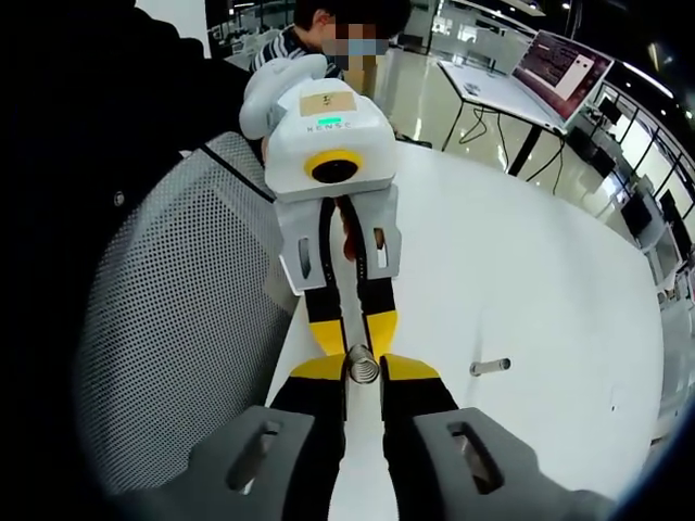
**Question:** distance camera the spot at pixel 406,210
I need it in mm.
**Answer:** 323 millimetres.

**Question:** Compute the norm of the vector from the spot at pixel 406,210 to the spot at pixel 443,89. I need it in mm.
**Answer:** 2778 millimetres.

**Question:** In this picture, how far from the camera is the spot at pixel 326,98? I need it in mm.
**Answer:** 88 millimetres.

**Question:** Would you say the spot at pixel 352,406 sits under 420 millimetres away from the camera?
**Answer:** Yes.

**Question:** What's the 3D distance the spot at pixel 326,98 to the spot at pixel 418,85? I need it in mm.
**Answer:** 2940 millimetres.

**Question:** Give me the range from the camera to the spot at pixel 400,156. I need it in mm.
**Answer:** 393 millimetres.

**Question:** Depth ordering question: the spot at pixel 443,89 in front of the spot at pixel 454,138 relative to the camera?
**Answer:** No.

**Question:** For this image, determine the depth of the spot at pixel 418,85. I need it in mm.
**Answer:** 2125 millimetres.

